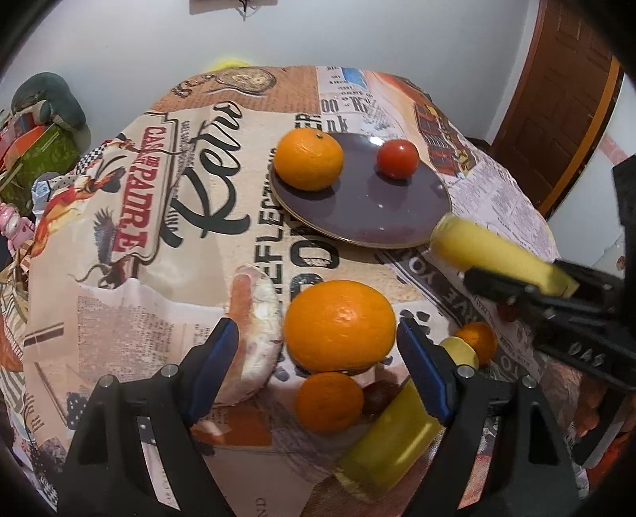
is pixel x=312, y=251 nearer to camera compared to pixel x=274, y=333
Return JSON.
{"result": false}

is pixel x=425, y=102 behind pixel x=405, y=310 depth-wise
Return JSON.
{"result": true}

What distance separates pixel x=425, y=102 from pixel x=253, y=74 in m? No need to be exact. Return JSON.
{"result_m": 0.40}

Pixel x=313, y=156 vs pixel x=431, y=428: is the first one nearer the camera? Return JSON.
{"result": false}

